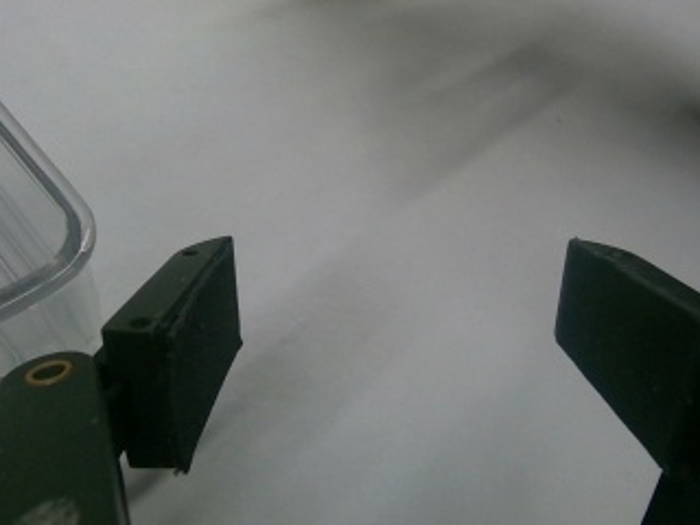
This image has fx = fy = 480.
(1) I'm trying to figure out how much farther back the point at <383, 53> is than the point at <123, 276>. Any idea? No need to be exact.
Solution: approximately 88 millimeters
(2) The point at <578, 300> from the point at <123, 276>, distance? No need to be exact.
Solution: approximately 124 millimeters
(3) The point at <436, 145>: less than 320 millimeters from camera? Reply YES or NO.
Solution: YES
